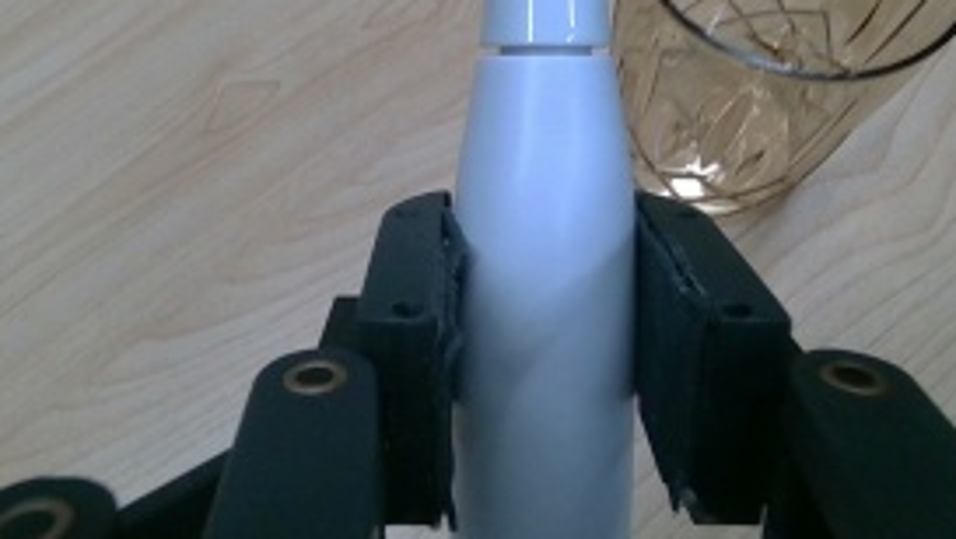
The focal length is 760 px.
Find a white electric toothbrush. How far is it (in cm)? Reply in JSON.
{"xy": [548, 173], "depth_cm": 9.0}
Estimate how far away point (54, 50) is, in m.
0.288
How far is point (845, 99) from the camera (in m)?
0.161
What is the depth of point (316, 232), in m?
0.257
